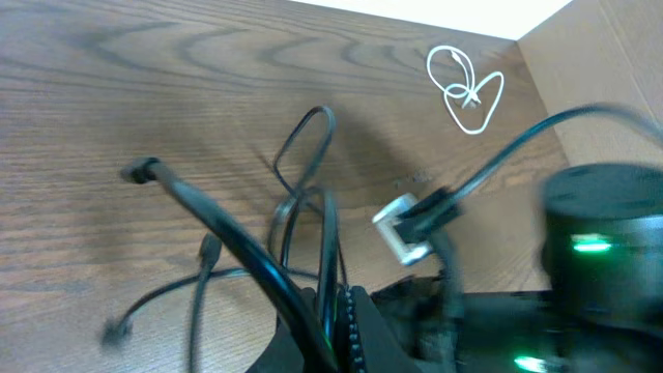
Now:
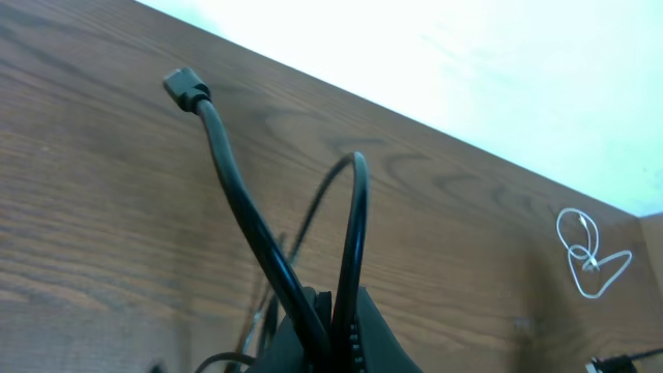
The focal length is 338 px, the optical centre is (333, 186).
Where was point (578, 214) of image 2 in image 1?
[450, 51]
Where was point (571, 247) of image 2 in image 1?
[447, 87]
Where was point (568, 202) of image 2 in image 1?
[436, 41]
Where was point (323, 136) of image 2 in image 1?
[65, 34]
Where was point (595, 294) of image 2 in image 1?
[480, 128]
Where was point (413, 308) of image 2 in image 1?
[262, 207]
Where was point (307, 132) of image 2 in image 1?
[32, 33]
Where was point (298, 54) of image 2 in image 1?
out of view
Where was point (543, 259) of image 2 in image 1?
[417, 109]
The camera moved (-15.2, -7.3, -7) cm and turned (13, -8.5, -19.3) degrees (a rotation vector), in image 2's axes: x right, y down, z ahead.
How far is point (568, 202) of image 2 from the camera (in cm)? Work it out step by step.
Same point in image 1: (436, 41)
Lens distortion: small
Corrected for the turn = (436, 41) rotated by (-13, 8.5, 19.3) degrees = (516, 167)
Disparity in x = 516 - 568 = -52 px
Pixels from centre = 516 - 333 = 183 px
Depth = (focal length * move right - pixels from centre * move ahead) / disparity = (338 * (-15.2) - 183 * (-7)) / (-52) = (-5137.6 - (-1281)) / (-52) = -3856.6 / (-52) = 74.2 cm
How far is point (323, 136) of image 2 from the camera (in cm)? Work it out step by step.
Same point in image 1: (65, 34)
Lens distortion: small
Corrected for the turn = (65, 34) rotated by (-13, 8.5, 19.3) degrees = (197, 69)
Disparity in x = 197 - 323 = -126 px
Pixels from centre = 197 - 333 = -136 px
Depth = (focal length * move right - pixels from centre * move ahead) / disparity = (338 * (-15.2) - (-136) * (-7)) / (-126) = (-5137.6 - 952) / (-126) = -6089.6 / (-126) = 48.3 cm
